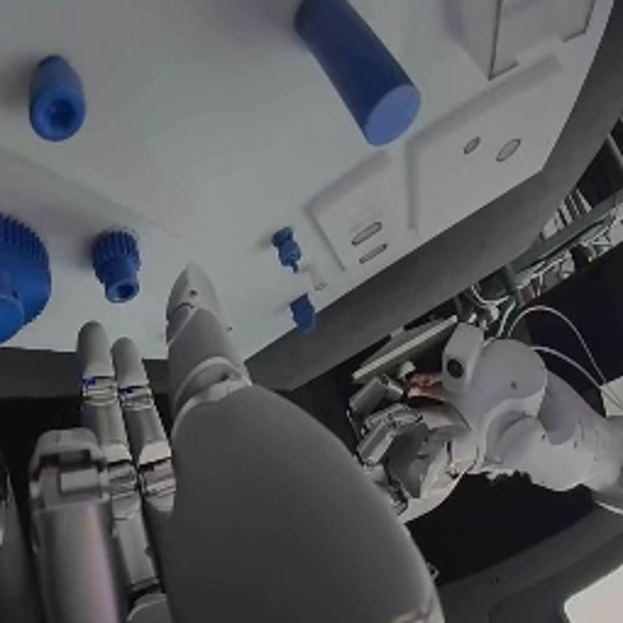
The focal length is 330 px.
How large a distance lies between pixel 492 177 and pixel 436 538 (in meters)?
3.277

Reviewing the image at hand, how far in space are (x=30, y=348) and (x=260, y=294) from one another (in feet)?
0.551

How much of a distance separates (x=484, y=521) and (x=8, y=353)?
3.598 metres

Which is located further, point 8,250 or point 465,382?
point 465,382

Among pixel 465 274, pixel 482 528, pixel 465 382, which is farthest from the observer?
pixel 482 528

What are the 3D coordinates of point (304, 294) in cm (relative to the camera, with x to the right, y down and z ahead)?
(-0.7, -1.2, 30.2)

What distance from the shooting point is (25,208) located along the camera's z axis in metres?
0.089

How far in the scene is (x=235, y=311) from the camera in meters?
0.261

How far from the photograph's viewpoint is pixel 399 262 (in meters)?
0.363

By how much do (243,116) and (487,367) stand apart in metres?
0.357

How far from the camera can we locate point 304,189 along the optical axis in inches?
6.95

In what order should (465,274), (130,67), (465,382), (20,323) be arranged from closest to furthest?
1. (130,67)
2. (20,323)
3. (465,382)
4. (465,274)

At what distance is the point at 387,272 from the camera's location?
0.375 metres

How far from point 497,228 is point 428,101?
1.087 feet

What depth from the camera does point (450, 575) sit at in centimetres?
271.2

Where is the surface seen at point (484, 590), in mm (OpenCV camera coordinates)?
(1704, 1849, 2378)

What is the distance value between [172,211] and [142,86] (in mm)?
56

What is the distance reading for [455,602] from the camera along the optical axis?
2.407 metres

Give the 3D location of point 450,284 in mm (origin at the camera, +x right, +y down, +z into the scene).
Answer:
(254, -46, 592)

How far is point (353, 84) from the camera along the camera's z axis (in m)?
0.078

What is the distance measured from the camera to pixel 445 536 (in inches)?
109.67

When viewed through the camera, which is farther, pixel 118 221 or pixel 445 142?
pixel 445 142

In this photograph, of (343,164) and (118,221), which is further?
(343,164)
